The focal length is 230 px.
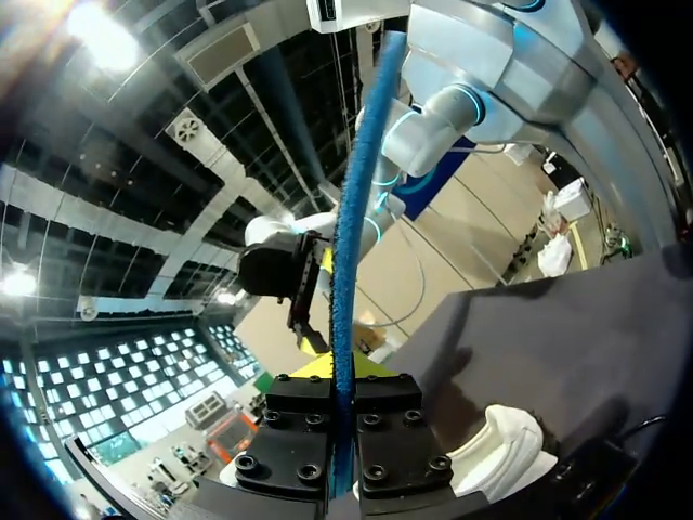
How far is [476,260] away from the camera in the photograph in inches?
82.92

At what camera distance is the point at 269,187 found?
290.07 inches

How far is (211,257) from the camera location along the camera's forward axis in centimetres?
728.0

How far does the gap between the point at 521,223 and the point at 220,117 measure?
6600 millimetres

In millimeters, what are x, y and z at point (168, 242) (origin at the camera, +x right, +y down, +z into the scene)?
(-5298, -692, 5365)

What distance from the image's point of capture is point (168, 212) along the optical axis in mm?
5078

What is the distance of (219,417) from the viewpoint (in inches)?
86.64

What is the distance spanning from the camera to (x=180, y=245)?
5803mm

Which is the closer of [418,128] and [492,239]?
[418,128]

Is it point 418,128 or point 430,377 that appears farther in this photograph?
point 430,377

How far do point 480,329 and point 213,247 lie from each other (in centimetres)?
820.1

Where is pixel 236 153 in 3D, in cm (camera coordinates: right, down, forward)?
(-310.8, -321.3, 549.2)

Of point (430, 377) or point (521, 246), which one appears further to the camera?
point (521, 246)

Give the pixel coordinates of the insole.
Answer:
[353, 271]

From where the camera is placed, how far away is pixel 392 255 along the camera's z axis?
7.282ft

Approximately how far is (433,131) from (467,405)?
0.530 meters

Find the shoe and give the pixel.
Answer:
[498, 449]

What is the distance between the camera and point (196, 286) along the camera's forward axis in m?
7.827

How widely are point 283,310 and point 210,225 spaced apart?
5.511 metres
